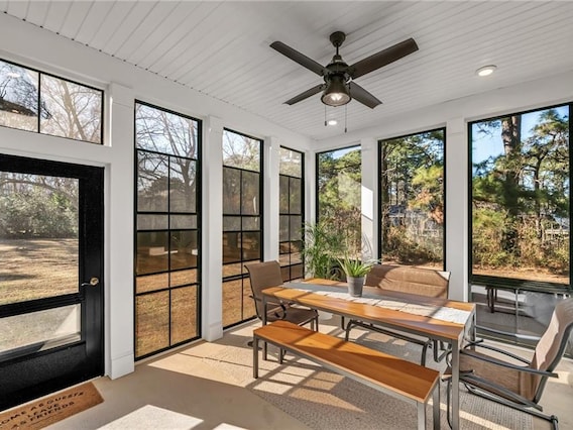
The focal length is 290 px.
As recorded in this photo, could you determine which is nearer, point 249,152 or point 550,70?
point 550,70

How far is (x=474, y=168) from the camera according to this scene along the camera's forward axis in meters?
3.64

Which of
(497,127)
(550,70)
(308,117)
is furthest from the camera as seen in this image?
(308,117)

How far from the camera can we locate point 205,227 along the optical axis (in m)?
3.62

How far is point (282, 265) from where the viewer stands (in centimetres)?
490

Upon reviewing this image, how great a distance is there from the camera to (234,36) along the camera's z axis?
93.9 inches

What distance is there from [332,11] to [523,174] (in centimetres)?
294

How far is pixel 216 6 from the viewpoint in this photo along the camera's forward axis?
2.04 metres

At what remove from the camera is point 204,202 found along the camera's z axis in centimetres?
361

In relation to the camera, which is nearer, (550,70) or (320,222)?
(550,70)

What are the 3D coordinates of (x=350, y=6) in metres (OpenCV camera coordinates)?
(0.45, -1.46, 2.00)

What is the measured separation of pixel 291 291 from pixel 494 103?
3.26 m

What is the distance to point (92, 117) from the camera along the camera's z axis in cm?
276

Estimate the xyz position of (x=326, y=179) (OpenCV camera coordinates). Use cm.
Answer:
(74, -66, 529)

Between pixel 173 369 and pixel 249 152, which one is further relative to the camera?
pixel 249 152

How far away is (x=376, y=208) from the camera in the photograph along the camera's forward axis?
4526 mm

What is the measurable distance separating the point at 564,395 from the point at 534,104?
9.50ft

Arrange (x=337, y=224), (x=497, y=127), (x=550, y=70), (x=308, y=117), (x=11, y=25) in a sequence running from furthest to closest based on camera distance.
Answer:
(x=337, y=224), (x=308, y=117), (x=497, y=127), (x=550, y=70), (x=11, y=25)

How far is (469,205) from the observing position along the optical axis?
12.1 feet

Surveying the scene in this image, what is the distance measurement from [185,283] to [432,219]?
3.41 metres

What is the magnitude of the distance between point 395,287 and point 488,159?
199cm

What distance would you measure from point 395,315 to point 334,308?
527mm

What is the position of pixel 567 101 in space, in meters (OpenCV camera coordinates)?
(3.01, -1.21, 3.02)
